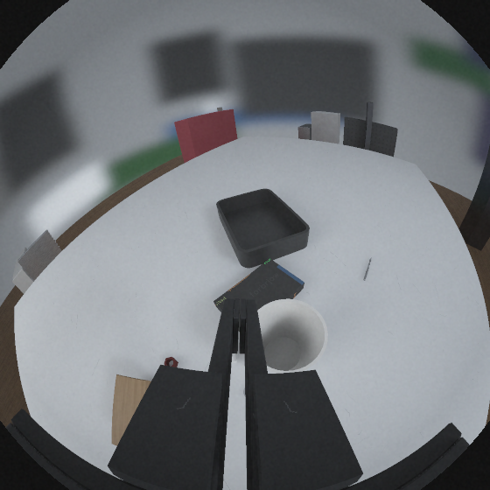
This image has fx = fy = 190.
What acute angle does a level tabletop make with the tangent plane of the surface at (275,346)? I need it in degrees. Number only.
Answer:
1
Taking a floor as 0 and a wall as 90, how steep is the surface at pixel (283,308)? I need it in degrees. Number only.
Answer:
82
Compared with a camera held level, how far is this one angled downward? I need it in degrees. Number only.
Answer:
43
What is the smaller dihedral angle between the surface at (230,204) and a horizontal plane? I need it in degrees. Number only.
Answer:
90
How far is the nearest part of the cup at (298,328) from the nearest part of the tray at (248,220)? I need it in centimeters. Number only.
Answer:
12.1
